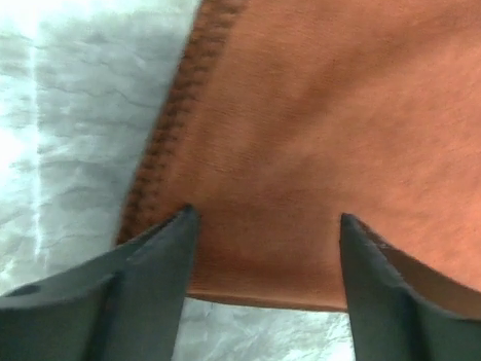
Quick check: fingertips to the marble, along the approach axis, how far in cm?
about 3.2 centimeters
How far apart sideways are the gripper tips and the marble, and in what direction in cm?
left 5.8 centimeters
